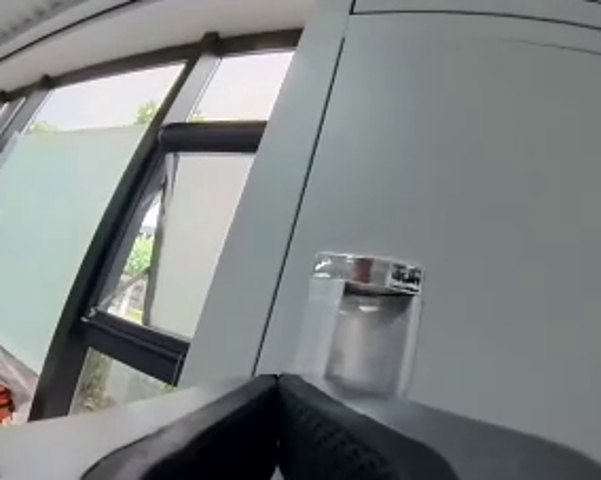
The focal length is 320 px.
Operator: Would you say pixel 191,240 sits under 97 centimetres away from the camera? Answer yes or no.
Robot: no
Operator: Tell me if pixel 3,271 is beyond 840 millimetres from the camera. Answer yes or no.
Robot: yes
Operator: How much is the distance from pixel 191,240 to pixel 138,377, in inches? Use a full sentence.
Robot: The distance from pixel 191,240 to pixel 138,377 is 22.2 inches.
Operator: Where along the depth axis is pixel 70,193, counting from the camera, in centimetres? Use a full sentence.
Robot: In this image, the depth of pixel 70,193 is roughly 138.9 centimetres.
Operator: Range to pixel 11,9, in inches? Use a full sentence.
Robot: Along the camera's viewing axis, pixel 11,9 is 63.7 inches out.
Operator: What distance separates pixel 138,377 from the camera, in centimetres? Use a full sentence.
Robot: From the lens, pixel 138,377 is about 105.5 centimetres away.
